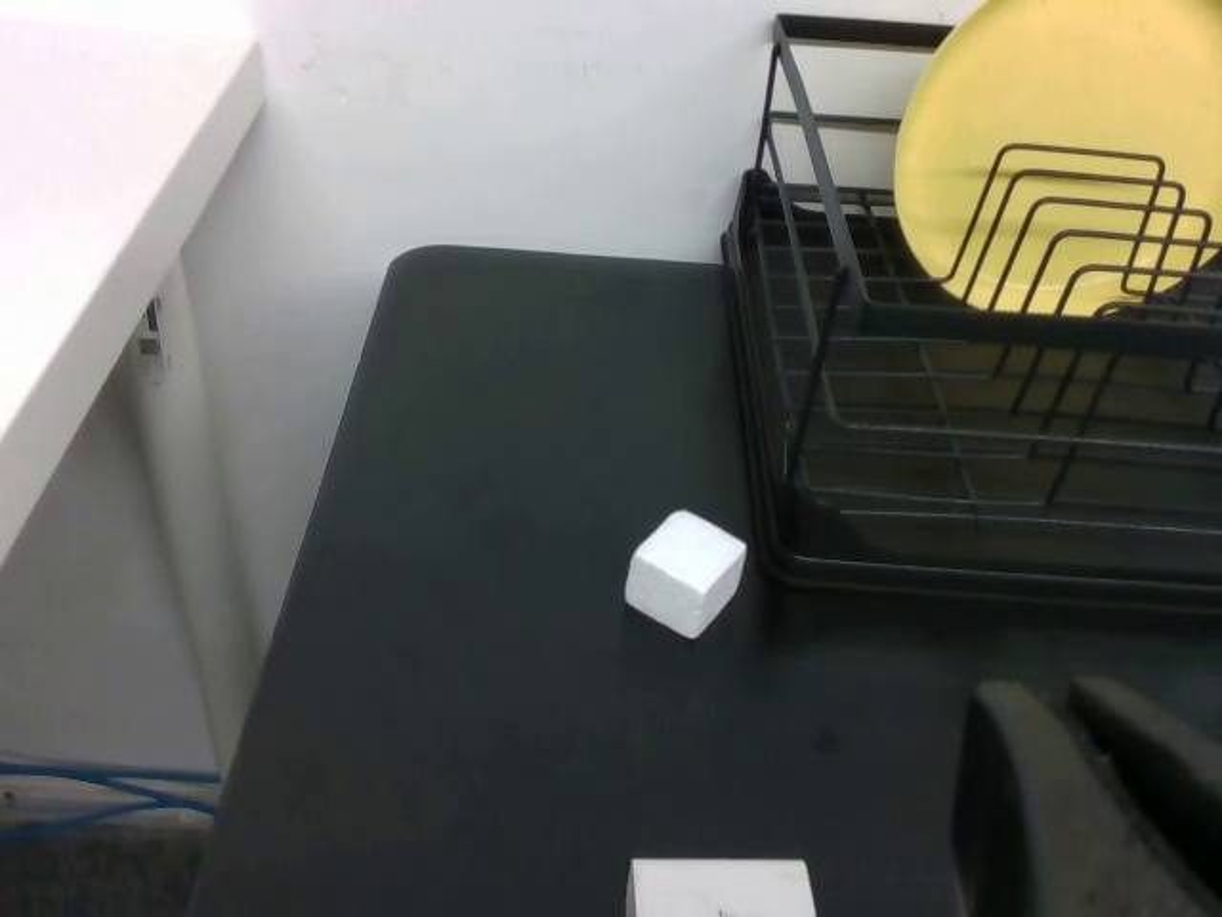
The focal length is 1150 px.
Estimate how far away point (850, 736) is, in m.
0.424
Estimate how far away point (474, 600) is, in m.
0.463
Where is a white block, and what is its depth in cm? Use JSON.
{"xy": [684, 572], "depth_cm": 44.2}
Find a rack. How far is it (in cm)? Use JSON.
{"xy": [1003, 447], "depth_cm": 55.8}
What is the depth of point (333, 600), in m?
0.457
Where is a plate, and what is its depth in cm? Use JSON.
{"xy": [1096, 77], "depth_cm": 57.0}
